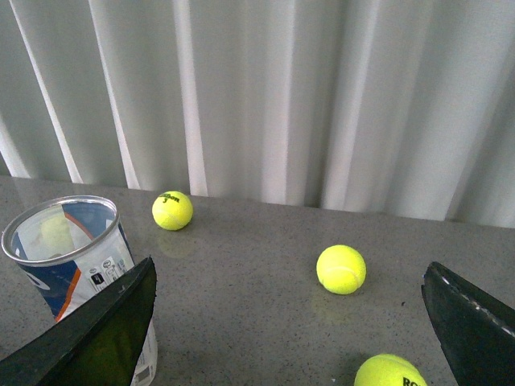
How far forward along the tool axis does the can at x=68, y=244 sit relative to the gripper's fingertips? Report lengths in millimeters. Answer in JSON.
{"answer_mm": 128}
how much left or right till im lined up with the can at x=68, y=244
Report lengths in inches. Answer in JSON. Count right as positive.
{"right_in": -6.4}
